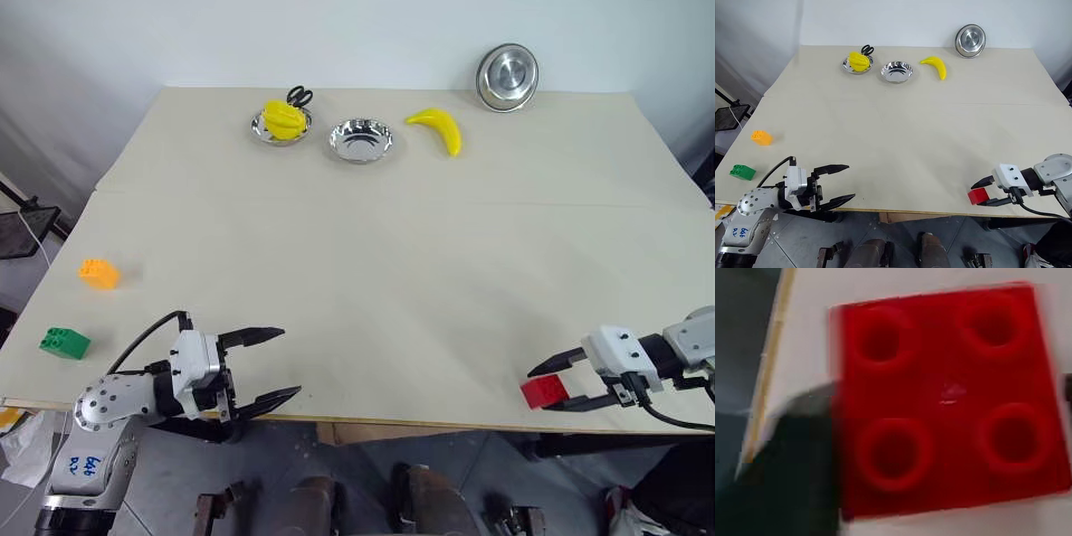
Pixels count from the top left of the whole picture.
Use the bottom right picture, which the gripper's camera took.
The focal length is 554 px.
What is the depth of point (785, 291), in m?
0.137
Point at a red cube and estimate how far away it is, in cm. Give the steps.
Position in the image: (953, 399)
Endpoints: (835, 414), (1056, 387)
Apparent span = √((1056 − 835)² + (414 − 387)²) = 223 px
Actual span ≈ 3.6 cm
Depth = focal length × actual span / apparent span = 554 × 3.6 / 223 = 8.9 cm
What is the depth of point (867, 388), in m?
0.090
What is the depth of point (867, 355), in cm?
9.4
